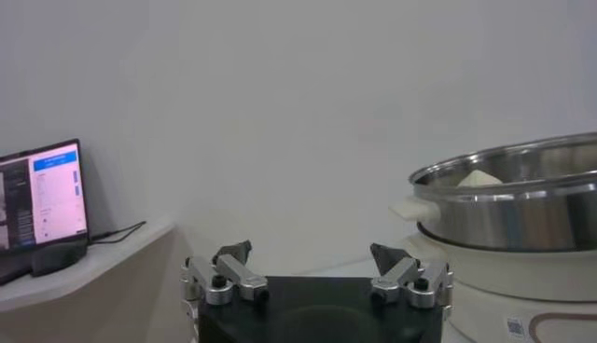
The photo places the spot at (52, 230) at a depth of 722 mm.
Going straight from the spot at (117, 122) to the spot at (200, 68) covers 249 mm.
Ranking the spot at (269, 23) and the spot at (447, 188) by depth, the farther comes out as the spot at (269, 23).
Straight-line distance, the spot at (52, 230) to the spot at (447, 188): 852 mm.
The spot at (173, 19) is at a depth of 719 mm.
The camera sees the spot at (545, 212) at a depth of 287 mm.
